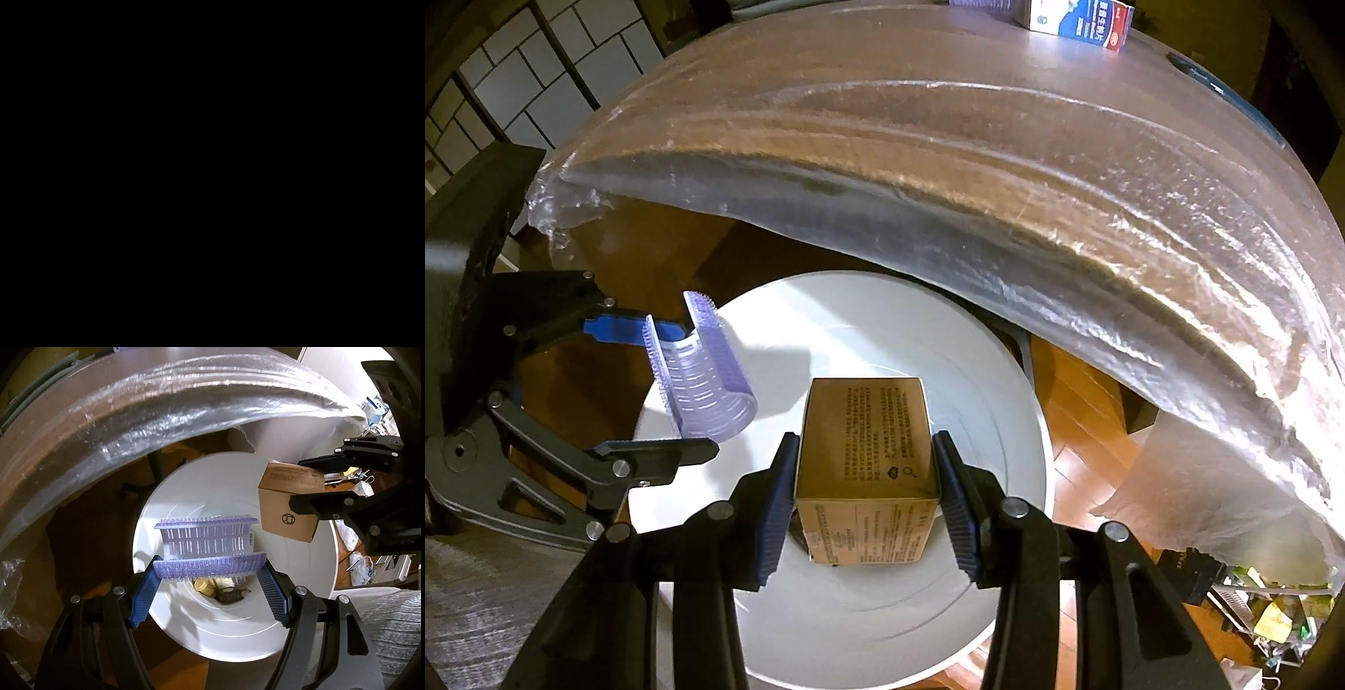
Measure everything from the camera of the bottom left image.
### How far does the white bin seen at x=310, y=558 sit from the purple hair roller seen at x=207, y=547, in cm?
They're about 20.8 cm apart.

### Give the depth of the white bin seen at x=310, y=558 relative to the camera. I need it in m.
Approximately 0.224 m.

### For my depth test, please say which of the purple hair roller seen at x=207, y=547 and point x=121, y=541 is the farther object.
Point x=121, y=541 is farther.

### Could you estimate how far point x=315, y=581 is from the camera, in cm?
I'd say 19.8 cm.

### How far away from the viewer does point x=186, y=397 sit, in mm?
That's 64 mm.

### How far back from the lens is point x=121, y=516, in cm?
About 82.1 cm from the camera.

